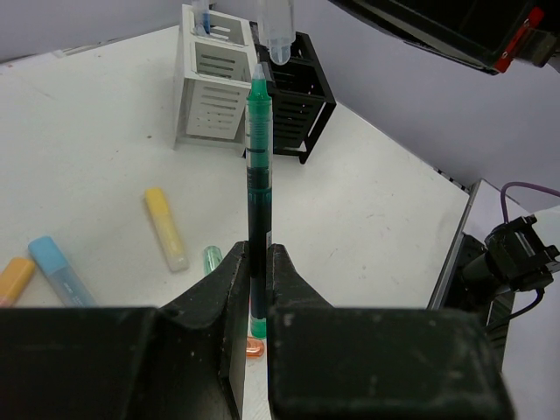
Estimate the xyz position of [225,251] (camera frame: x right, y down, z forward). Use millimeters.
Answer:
(-63, 50, 450)

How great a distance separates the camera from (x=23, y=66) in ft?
1.745

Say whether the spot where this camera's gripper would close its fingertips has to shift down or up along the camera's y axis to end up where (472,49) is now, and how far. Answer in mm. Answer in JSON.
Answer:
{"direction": "up", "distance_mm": 68}

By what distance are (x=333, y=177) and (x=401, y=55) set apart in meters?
0.305

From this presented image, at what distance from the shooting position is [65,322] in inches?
1.31

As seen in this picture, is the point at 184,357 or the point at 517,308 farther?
the point at 517,308

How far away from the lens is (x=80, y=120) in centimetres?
50.0

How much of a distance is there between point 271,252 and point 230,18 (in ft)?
1.741

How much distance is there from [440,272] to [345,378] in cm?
58.6

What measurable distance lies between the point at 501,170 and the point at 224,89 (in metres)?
0.591

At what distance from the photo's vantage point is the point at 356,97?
0.778 m

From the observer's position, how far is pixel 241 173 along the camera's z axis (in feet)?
1.765

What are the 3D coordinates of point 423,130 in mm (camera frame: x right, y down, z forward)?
(323, -178, 739)

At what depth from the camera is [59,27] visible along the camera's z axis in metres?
0.574

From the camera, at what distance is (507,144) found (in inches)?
26.27

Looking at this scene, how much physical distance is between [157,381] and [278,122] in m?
0.504

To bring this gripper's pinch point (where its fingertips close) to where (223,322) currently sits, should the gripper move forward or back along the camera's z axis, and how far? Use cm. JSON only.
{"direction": "back", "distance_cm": 8.2}

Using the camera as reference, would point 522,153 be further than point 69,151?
Yes

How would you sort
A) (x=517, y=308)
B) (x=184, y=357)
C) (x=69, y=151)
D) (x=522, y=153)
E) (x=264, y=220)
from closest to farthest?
(x=184, y=357) → (x=264, y=220) → (x=69, y=151) → (x=517, y=308) → (x=522, y=153)

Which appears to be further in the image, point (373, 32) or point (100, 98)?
point (373, 32)

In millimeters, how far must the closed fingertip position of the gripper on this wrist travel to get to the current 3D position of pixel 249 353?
51

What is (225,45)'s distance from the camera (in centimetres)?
49.0

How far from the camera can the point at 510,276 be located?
44.9 centimetres

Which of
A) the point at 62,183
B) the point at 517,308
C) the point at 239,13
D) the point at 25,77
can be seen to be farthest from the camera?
the point at 239,13

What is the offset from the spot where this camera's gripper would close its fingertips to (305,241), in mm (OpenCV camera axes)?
(52, 24, 352)

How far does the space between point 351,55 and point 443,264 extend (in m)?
0.470

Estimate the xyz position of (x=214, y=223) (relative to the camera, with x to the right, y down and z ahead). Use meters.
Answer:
(-0.080, 0.014, 0.470)
